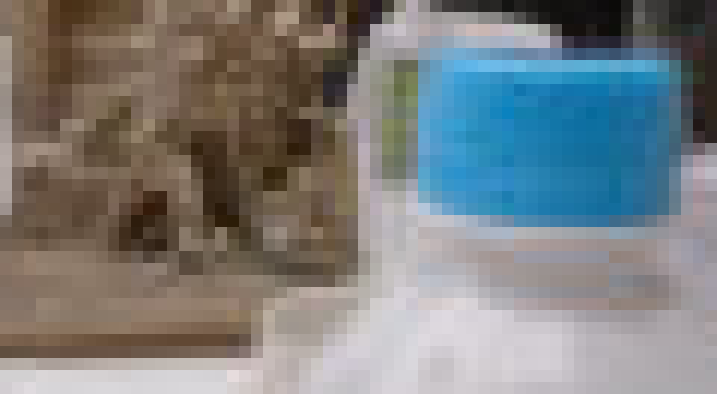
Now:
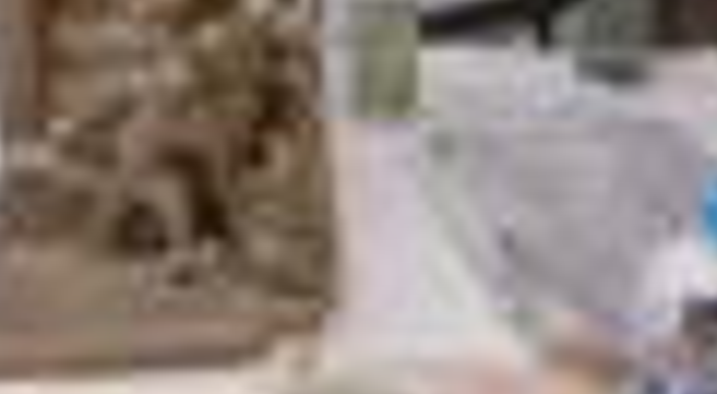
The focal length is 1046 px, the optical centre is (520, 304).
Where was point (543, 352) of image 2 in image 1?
hidden
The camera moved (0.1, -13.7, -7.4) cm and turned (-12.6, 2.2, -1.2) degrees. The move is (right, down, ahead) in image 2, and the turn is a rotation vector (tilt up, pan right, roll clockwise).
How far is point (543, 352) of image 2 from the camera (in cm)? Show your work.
Match in image 1: hidden, so can't triangulate
Depth ~ 64.6 cm
